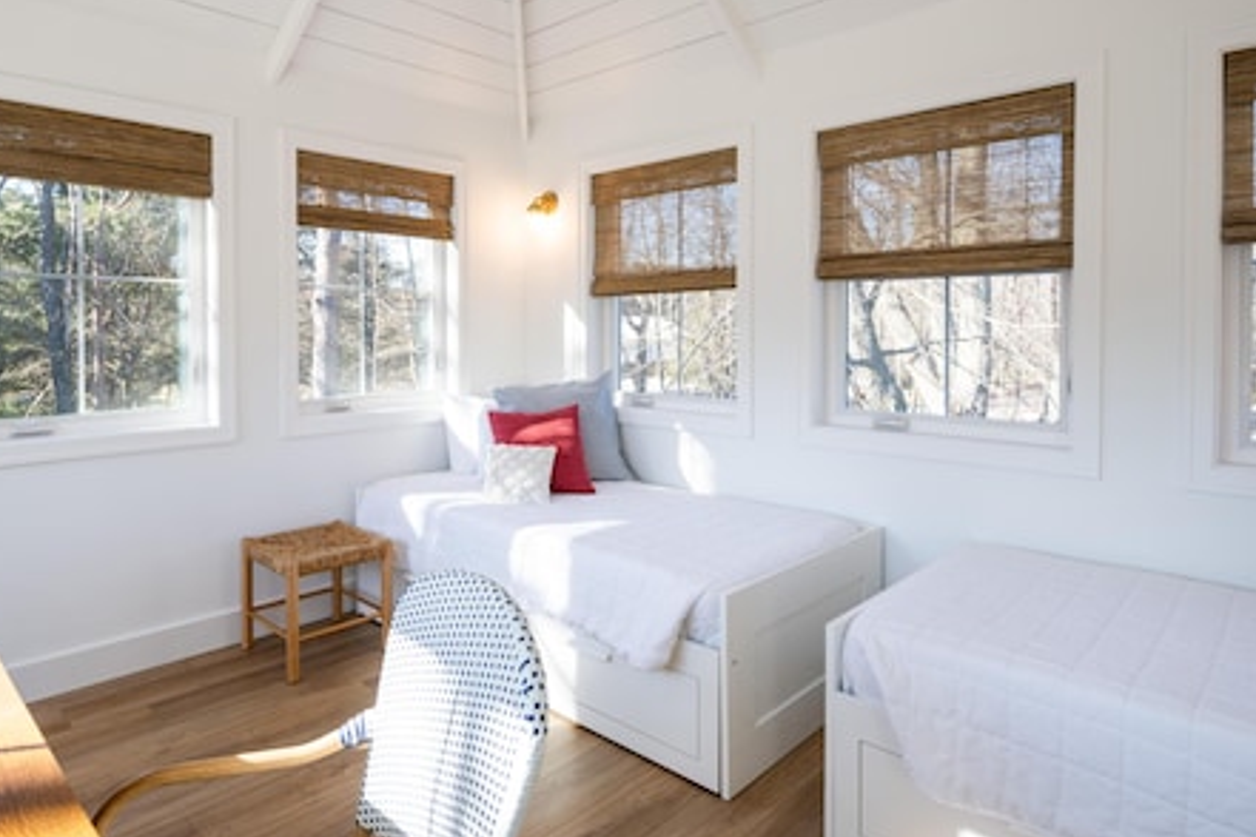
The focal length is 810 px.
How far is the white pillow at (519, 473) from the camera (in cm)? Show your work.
Edge pixels: (484, 473), (553, 473)
True size ≈ 27.5 cm
Size in pixels = 553 - 484 = 69 px
Distance = focal length · true size / size in pixels = 810 · 27.5 / 69 = 322.8 cm
